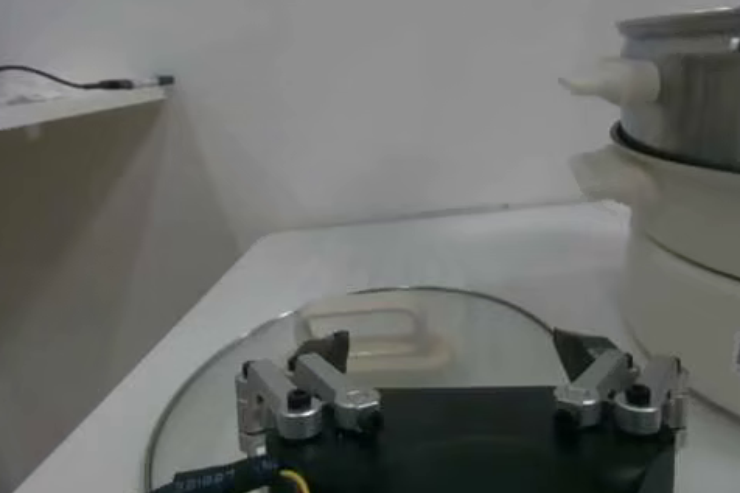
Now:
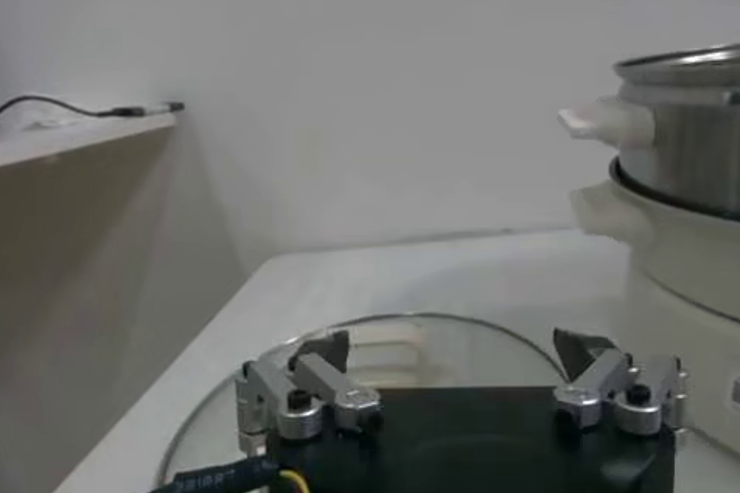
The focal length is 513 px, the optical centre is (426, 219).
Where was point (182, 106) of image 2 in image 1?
[172, 80]
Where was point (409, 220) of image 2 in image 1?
[406, 195]
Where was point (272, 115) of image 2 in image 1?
[264, 88]
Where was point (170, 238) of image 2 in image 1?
[162, 216]
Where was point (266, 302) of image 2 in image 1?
[260, 277]
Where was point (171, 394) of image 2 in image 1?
[163, 368]
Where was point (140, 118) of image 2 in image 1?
[129, 91]
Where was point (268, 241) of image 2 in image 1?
[262, 218]
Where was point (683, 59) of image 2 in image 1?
[688, 12]
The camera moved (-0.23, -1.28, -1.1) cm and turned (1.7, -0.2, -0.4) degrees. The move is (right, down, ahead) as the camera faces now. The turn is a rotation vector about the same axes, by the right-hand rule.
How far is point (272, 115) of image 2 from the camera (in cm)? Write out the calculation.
In image 1: (264, 88)
Lens distortion: small
With the camera's turn undone = (264, 88) rotated by (-1.7, 0.2, 0.4) degrees = (268, 103)
Parallax in y = 103 - 115 = -12 px
Pixels from centre = 103 - 219 = -116 px
Depth = (focal length × move down - pixels from centre × move ahead) / parallax = (513 × (-1.28) - (-116) × (-1.1)) / (-12) = (-656.64 - 127.6) / (-12) = -784.24 / (-12) = 65.4 cm
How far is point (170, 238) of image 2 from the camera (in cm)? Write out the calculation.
In image 1: (162, 216)
Lens distortion: small
With the camera's turn undone = (162, 216) rotated by (-1.7, 0.2, 0.4) degrees = (164, 229)
Parallax in y = 229 - 238 = -9 px, too small to triangulate
Estimated depth ≈ 71.8 cm
